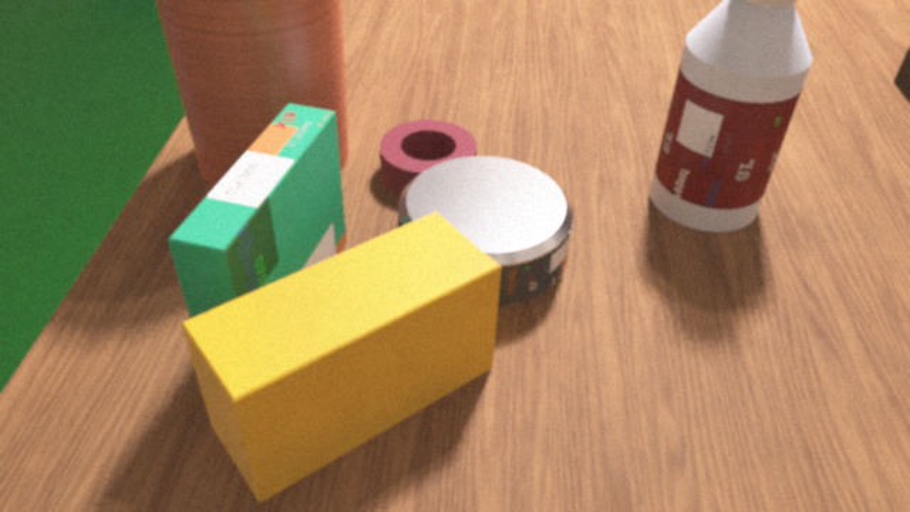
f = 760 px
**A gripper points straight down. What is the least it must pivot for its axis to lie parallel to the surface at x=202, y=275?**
0°

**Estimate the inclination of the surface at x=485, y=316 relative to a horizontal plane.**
90°

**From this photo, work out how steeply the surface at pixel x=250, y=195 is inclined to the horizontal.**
0°

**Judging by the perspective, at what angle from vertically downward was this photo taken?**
49°

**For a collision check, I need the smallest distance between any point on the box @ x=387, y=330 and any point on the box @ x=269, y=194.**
0.6 centimeters

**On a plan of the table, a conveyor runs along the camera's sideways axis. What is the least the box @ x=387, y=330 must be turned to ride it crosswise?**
52°

